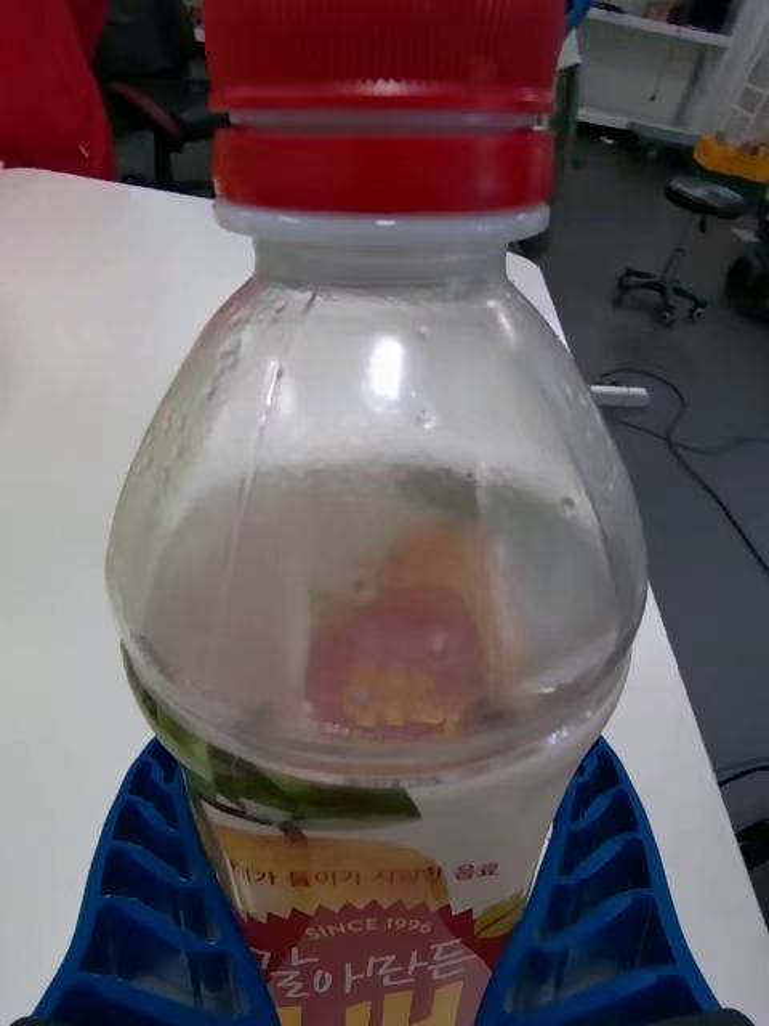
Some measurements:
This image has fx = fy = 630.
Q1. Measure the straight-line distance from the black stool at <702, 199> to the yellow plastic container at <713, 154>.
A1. Approximately 258.8 cm

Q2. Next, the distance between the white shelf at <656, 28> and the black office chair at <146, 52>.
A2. Approximately 394.2 cm

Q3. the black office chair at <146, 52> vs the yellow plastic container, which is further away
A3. The yellow plastic container

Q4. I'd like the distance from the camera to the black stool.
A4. Approximately 239.7 cm

